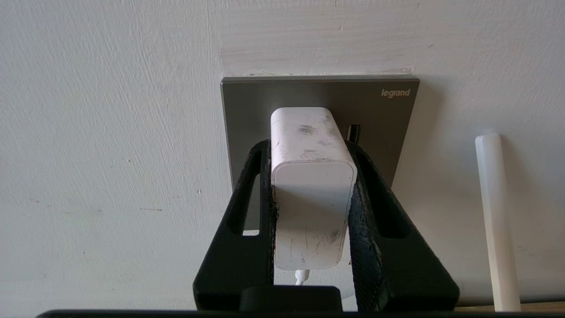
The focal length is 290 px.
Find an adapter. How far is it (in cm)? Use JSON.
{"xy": [310, 186], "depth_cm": 10.0}
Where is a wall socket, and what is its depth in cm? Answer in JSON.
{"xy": [380, 114], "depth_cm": 13.2}
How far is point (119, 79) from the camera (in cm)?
12.6
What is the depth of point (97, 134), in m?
0.141
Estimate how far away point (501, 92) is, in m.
0.135
